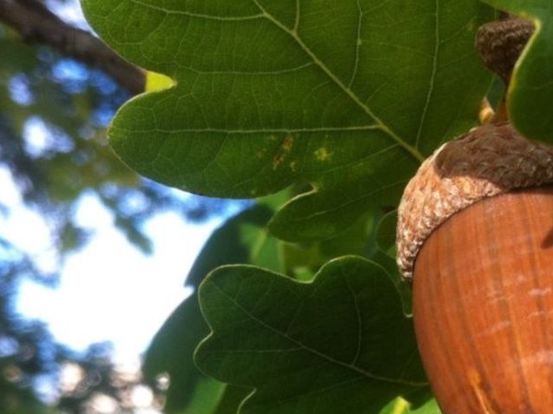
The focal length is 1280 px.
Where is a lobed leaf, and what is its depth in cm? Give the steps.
Position in the image: (309, 342)
Edge pixels: (212, 332), (416, 351)
Span in the image = √((416 − 212)² + (351 − 332)²) = 205 px
Physical span ≈ 1.9 cm
Depth = focal length × physical span ÷ span in the image = 1280 × 1.9 ÷ 205 = 11.9 cm
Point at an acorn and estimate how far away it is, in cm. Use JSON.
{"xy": [527, 307], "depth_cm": 9.9}
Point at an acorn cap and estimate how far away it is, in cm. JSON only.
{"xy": [497, 177], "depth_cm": 10.7}
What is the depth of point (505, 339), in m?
0.099
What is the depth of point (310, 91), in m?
0.114
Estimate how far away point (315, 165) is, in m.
0.118
